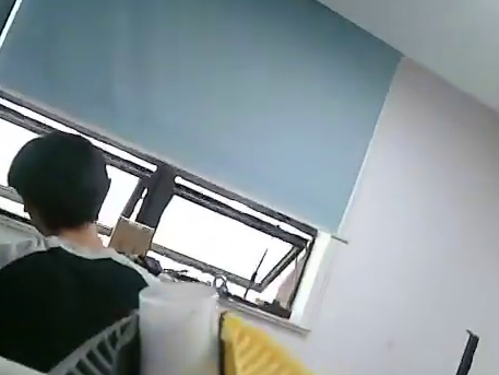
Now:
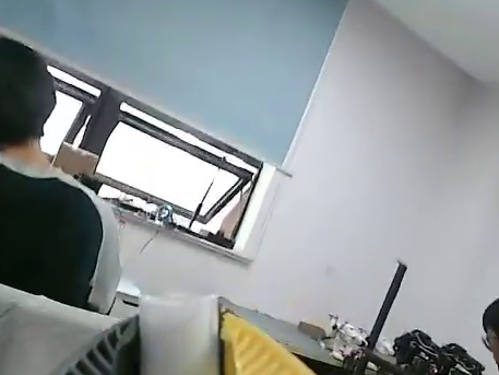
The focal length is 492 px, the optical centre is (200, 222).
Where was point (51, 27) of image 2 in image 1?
[112, 112]
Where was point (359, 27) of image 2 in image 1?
[411, 94]
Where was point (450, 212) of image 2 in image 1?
out of view
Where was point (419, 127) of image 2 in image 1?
[482, 189]
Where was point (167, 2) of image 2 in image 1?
[219, 83]
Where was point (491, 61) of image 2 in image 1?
out of view
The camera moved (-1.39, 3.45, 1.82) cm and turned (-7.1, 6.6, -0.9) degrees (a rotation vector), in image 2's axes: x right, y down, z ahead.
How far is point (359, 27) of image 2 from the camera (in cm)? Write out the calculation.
In image 1: (411, 94)
Lens distortion: small
Without the rotation = (411, 94) rotated by (7.1, -6.6, 0.9) degrees = (356, 36)
Shift in y = 36 − 27 = 9 px, too small to triangulate
Depth by eye ≈ 235.5 cm
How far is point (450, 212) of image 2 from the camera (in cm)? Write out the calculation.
In image 1: out of view, so can't triangulate
Depth by eye ≈ 259.9 cm
